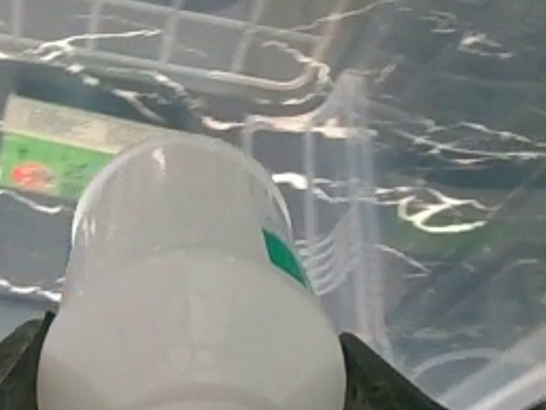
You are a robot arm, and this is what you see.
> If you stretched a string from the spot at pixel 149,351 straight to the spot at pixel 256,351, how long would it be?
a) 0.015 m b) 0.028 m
a
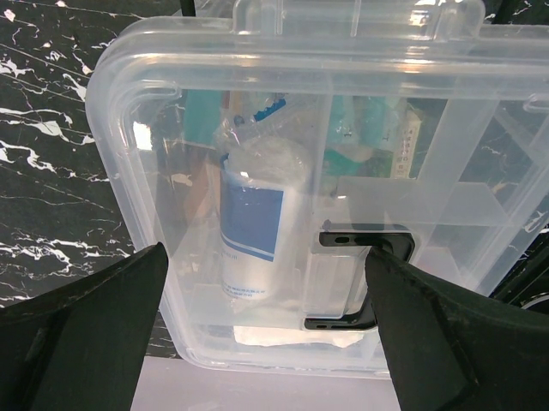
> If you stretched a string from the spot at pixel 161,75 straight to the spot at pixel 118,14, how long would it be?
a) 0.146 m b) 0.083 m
a
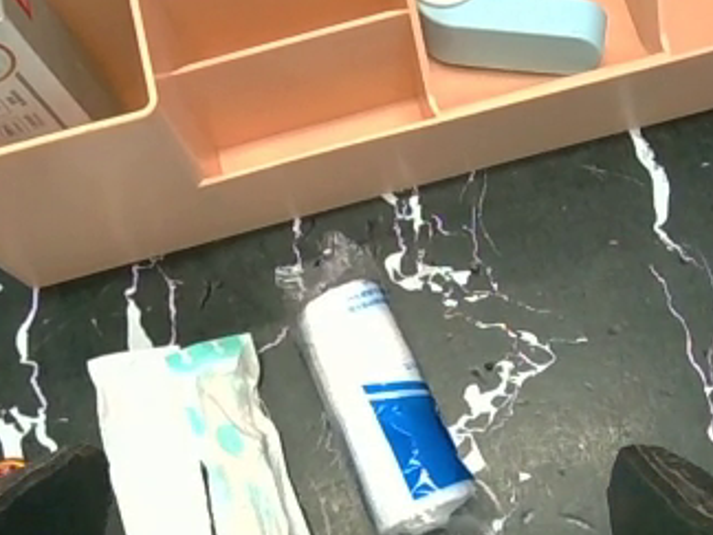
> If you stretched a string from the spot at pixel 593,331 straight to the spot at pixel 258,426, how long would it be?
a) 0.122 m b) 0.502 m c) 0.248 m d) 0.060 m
a
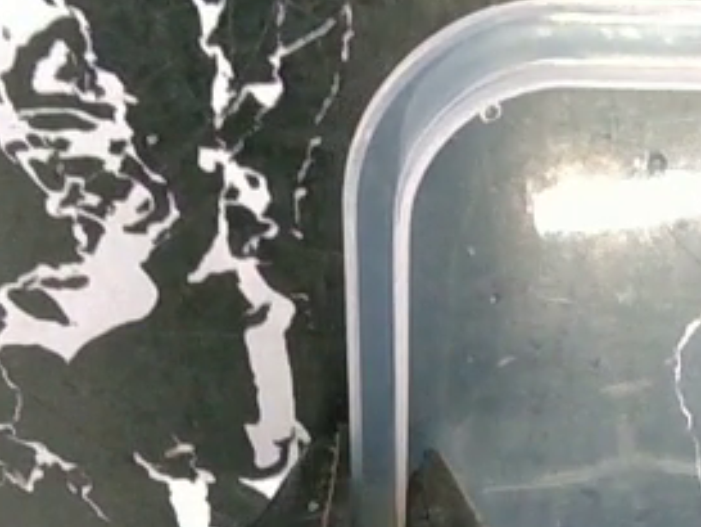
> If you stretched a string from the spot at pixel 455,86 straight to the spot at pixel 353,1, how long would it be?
0.016 m
